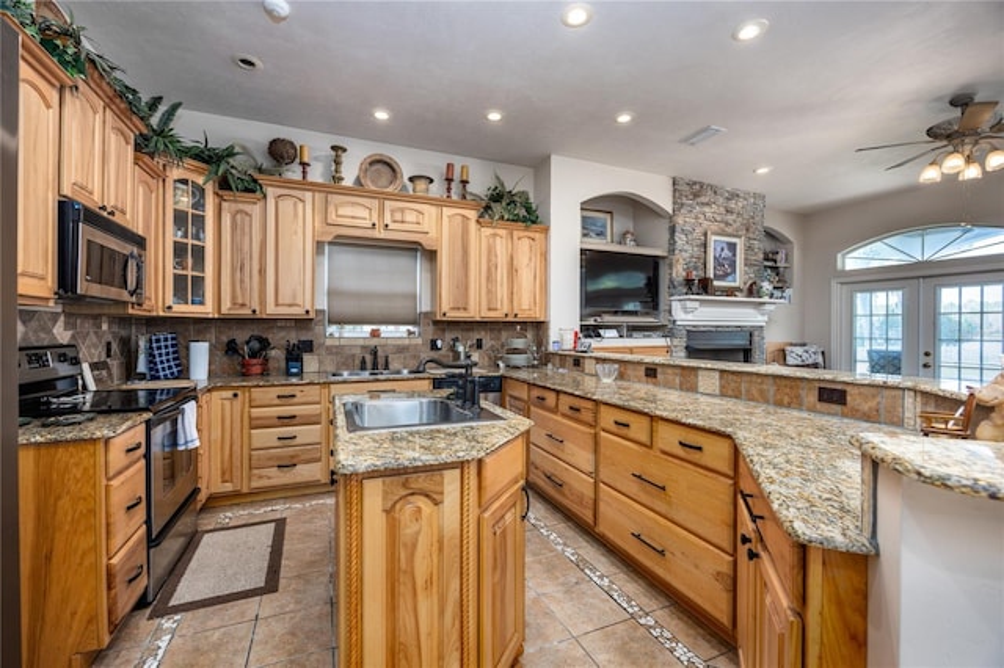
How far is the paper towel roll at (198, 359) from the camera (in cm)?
323.8
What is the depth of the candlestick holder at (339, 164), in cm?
375.4
